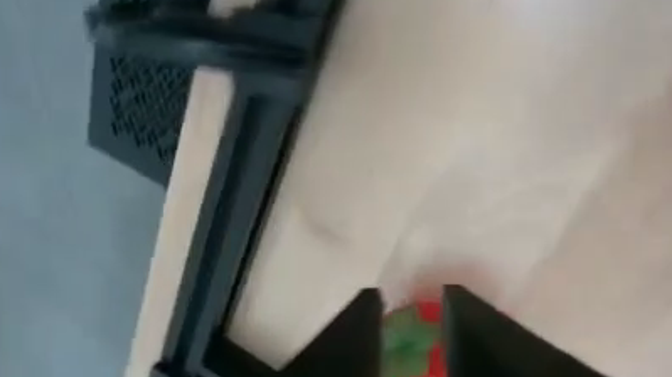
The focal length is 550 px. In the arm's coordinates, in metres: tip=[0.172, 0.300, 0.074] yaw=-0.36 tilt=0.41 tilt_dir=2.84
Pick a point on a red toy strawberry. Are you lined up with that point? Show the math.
Red toy strawberry: pixel (413, 364)
Going straight down, the gripper lands at: (488, 190)
Error right in the image ≈ -0.016 m
Error up in the image ≈ -0.054 m
Image right, in the arm's axes = (cos(yaw), sin(yaw)) = (cos(-0.36), sin(-0.36)) = (0.936, -0.352)
Image up, in the arm's axes = (-sin(yaw), cos(yaw)) = (0.352, 0.936)
Move = error right * image right + error up * image up = -0.016 * (0.936, -0.352) + (-0.054) * (0.352, 0.936) = (-0.034, -0.045) m
Goal = tip + move = (0.172, 0.300) + (-0.034, -0.045) = (0.138, 0.255) m
Length of the move = sqrt((-0.034)^2 + (-0.045)^2) = 0.056 m
Lined up (within 0.02 m)? 0.056 >= 0.02, so no
